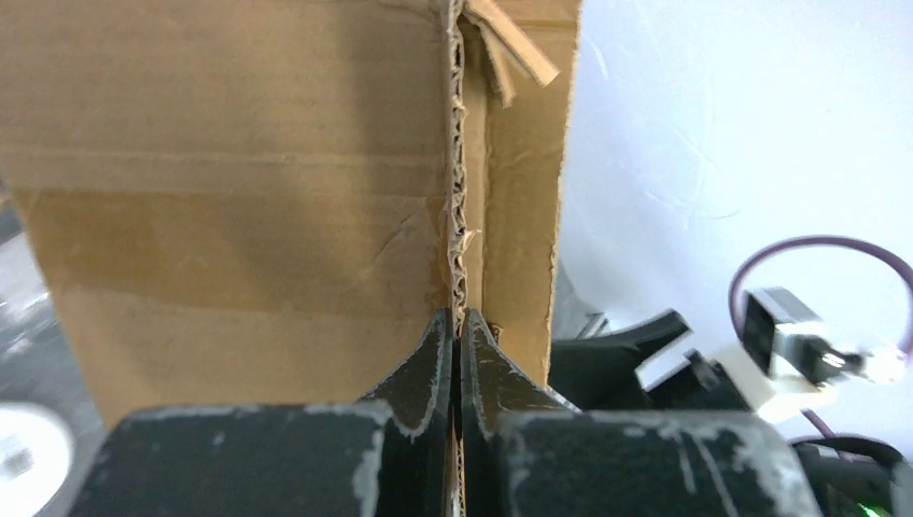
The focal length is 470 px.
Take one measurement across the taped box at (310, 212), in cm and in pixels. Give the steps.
Physical size ≈ 20.9 cm
Edge pixels: (18, 212), (558, 212)
Size in the image = 558 − 18 = 540 px
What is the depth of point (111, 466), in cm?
3.2
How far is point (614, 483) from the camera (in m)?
0.031
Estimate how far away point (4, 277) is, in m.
0.290
